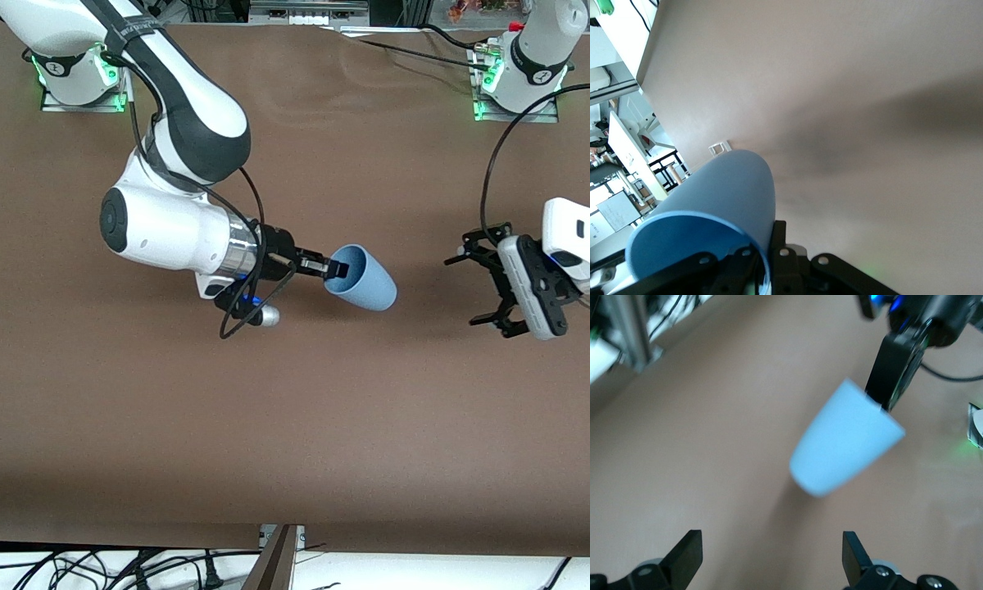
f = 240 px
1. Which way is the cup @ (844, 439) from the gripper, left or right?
Right.
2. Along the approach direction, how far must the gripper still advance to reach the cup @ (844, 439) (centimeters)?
About 11 centimeters.
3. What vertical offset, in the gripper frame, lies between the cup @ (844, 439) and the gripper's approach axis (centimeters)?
6 centimeters up.
